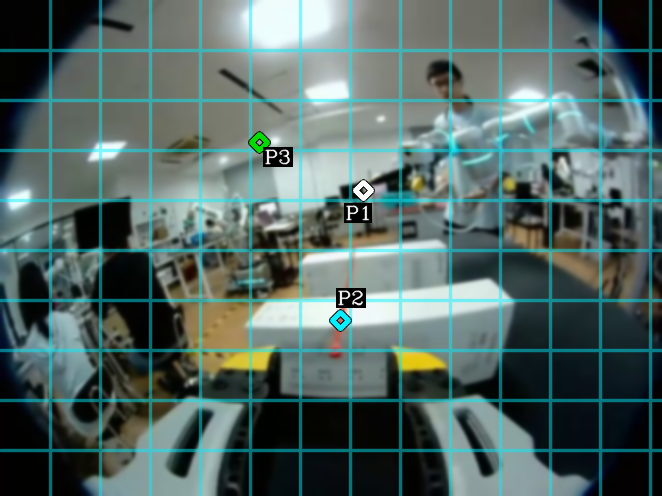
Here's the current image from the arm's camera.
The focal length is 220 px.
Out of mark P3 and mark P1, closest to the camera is mark P3.
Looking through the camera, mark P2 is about 0.6 feet away.
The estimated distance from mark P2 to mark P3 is 15.5 feet.
